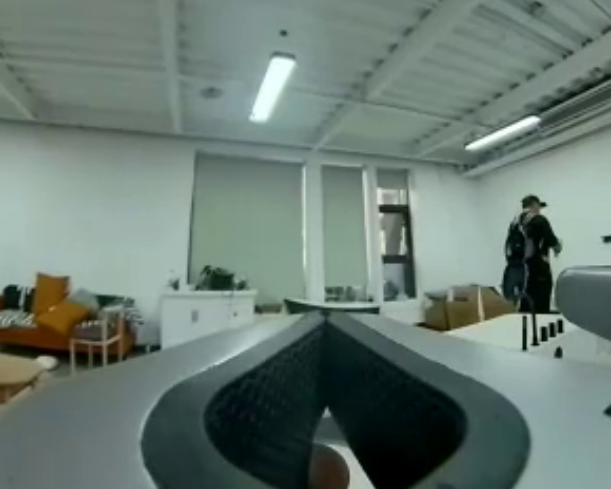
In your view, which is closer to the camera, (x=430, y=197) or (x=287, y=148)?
(x=287, y=148)

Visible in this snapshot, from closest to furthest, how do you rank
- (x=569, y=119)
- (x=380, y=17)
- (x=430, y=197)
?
(x=380, y=17)
(x=569, y=119)
(x=430, y=197)

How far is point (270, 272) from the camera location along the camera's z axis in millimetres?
4335

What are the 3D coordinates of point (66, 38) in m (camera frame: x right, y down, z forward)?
(-2.117, -1.598, 1.992)

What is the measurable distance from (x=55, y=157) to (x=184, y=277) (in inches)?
86.43

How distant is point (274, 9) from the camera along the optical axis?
1864 mm

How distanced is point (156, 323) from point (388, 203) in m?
3.74

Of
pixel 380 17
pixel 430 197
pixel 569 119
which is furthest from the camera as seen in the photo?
pixel 430 197

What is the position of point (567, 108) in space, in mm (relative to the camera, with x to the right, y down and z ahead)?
(3246, -1473, 2932)

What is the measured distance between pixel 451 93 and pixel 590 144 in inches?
91.20

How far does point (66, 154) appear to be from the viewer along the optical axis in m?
3.37

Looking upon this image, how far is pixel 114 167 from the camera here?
11.798ft

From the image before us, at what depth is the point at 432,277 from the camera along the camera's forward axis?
5.04 meters

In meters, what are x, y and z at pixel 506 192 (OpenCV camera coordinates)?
(3.344, -0.709, 4.700)

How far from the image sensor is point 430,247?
5.05m

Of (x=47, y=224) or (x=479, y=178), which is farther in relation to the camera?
(x=479, y=178)

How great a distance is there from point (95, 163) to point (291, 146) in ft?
8.65

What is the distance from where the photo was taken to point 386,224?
5.05 meters

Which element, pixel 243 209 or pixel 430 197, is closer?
pixel 243 209

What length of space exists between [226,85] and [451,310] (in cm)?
403.1

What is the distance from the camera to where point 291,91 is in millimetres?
3046

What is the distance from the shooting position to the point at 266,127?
13.235 feet

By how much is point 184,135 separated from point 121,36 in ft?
6.11
